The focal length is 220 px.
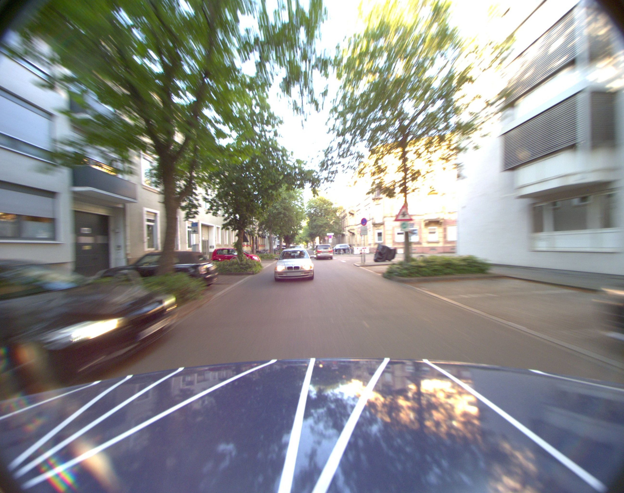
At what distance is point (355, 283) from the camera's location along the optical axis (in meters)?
9.34

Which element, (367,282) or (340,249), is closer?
(367,282)

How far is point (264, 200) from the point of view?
45.5 ft

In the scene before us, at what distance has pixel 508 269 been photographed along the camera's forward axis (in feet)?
36.2

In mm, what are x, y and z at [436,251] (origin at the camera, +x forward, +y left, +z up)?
(28051, -15823, -381)

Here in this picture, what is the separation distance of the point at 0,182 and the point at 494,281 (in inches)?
685

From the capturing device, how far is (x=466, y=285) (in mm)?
8166

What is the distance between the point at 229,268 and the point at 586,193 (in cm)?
1573

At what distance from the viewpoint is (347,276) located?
11.2 metres

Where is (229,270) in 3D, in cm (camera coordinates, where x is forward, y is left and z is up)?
(1221, 465, -120)

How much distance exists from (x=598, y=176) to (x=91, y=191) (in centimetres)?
1862

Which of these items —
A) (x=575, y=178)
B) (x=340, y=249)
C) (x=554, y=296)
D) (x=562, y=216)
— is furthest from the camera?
(x=340, y=249)

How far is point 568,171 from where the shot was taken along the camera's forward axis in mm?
7550

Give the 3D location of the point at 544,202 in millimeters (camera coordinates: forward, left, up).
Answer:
(9341, -9848, 1979)

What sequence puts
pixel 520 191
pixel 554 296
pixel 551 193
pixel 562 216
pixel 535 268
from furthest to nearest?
pixel 562 216 → pixel 535 268 → pixel 520 191 → pixel 551 193 → pixel 554 296

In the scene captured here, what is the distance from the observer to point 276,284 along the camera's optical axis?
371 inches

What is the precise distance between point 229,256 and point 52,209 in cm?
862

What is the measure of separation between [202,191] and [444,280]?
9243 millimetres

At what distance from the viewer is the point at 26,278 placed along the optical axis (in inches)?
134

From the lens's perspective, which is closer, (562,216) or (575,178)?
(575,178)

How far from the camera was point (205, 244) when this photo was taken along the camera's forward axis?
2271cm

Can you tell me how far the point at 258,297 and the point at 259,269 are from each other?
674 centimetres

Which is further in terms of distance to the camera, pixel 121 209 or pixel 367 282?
pixel 121 209
